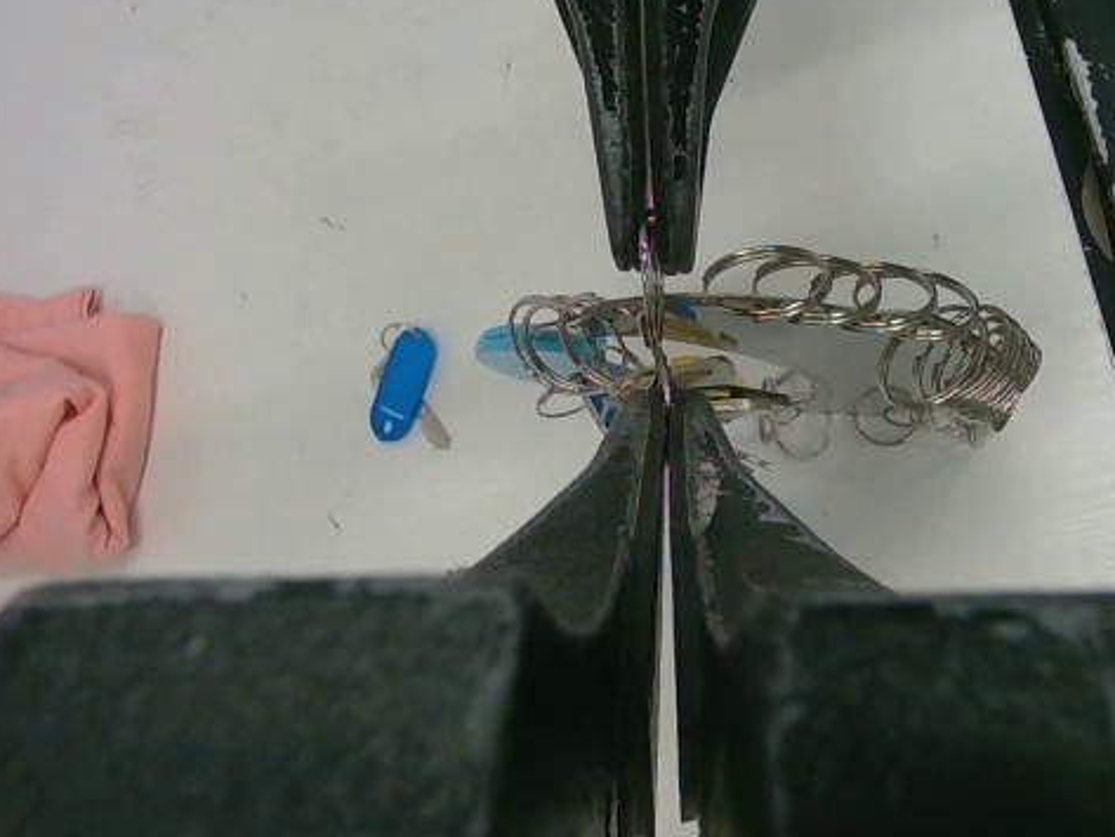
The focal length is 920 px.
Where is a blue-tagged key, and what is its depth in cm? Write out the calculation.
Pixel: (401, 409)
Edges: (410, 326), (410, 432)
Span in pixels = 432 - 326 = 106 px
Physical span ≈ 4.4 cm
Depth = focal length × physical span / span in pixels = 920 × 4.4 / 106 = 38.2 cm
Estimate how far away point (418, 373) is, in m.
0.38
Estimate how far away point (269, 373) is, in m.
0.42
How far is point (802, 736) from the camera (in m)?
0.03
